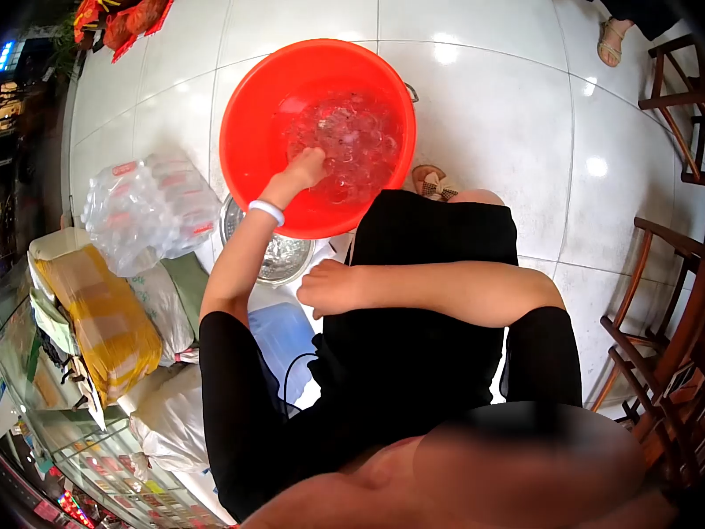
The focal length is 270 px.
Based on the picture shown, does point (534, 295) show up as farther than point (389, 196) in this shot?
No

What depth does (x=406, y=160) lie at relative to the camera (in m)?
0.380

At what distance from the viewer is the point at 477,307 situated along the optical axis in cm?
25.7

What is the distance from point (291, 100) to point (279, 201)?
318 millimetres

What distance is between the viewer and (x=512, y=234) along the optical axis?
1.018 ft

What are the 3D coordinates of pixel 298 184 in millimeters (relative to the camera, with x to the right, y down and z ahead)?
(-82, -122, 395)

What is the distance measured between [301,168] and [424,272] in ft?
0.830

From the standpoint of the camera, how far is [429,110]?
0.665m

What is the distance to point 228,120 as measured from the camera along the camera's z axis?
42.3cm

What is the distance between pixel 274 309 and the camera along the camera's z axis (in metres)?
0.873

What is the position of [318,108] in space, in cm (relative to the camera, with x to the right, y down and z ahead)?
(-7.6, -36.0, 54.8)

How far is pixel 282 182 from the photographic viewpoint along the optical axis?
38.2 cm

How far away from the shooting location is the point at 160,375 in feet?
2.539

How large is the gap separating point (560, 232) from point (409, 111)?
596 millimetres

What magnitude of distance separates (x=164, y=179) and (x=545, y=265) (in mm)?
1206

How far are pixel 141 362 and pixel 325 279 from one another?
0.694 m

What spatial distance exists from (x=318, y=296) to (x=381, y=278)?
0.270 feet

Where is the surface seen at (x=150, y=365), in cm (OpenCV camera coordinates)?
(-65.2, 32.8, 65.1)

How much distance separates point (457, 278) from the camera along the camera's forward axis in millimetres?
266
